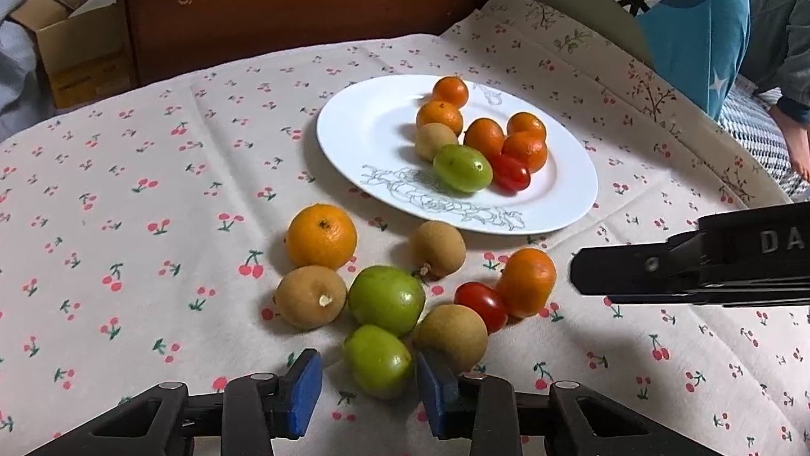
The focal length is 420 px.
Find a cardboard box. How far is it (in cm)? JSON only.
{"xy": [80, 44], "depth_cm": 40.0}
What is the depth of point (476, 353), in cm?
15.7
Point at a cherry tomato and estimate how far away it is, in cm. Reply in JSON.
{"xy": [477, 296], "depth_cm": 18.1}
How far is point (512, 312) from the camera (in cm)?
18.6
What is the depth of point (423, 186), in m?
0.252
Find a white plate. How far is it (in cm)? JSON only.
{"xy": [365, 128], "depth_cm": 29.1}
